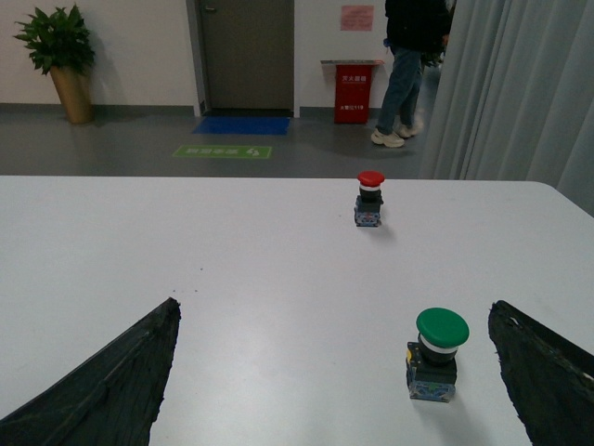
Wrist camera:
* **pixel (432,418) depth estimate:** 29 cm
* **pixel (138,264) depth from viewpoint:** 47 cm
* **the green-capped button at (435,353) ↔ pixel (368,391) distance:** 7 cm
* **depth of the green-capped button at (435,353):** 27 cm
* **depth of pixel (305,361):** 34 cm
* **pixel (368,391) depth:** 31 cm
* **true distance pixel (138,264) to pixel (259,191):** 24 cm
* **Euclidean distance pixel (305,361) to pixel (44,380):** 23 cm
